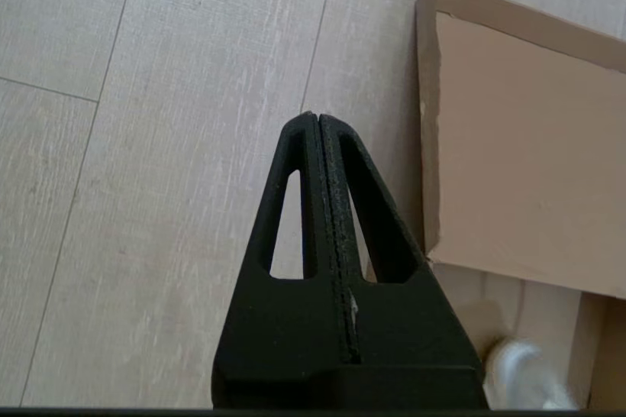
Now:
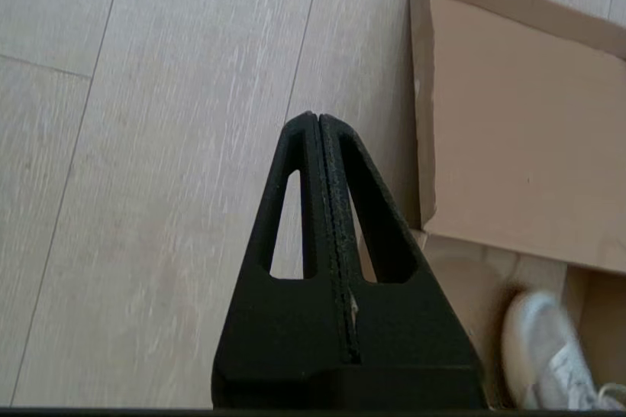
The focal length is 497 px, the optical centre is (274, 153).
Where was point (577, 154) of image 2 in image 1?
[593, 178]
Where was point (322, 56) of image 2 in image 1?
[331, 77]
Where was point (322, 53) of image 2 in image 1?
[331, 75]
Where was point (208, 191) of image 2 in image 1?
[215, 216]
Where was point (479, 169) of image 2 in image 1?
[492, 195]
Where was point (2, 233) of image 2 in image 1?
[5, 259]
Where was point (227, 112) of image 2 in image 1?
[235, 135]
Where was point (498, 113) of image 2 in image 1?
[512, 137]
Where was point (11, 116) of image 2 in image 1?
[15, 140]
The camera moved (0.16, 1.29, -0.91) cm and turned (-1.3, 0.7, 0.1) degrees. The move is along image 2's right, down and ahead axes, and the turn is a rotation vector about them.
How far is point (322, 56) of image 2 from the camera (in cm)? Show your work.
Match in image 1: (331, 77)
Lens distortion: small
Without the rotation = (331, 77) rotated by (1.3, -0.7, -0.1) degrees = (325, 65)
Shift in y = 65 - 56 = 9 px, too small to triangulate
Estimated depth ~ 52.2 cm
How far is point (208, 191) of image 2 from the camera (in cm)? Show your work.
Match in image 1: (215, 216)
Lens distortion: small
Without the rotation = (215, 216) rotated by (1.3, -0.7, -0.1) degrees = (209, 205)
Shift in y = 205 - 191 = 14 px
Pixels from centre = 205 - 153 = 52 px
Depth = (focal length * move down - pixels from centre * move ahead) / shift = (497 * 1.29 - 52 * (-0.91)) / 14 = (641.13 - (-47.32)) / 14 = 688.45 / 14 = 49.2 cm
